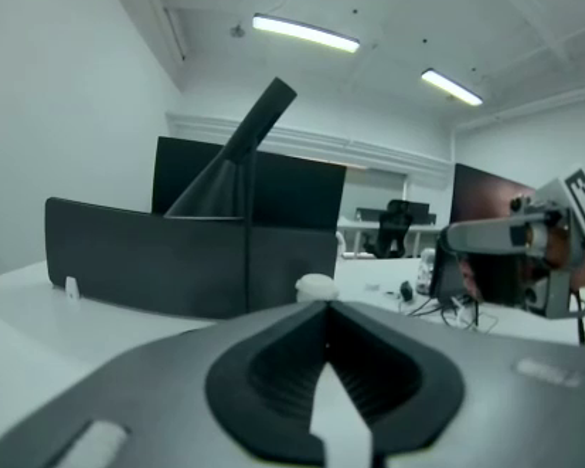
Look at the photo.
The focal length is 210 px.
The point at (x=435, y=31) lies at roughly 1.65 meters from the camera.
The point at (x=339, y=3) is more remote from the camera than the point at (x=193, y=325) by 1.13 meters.
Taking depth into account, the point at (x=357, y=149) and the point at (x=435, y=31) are 2.15 meters apart.
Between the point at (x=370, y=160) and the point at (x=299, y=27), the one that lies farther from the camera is the point at (x=370, y=160).
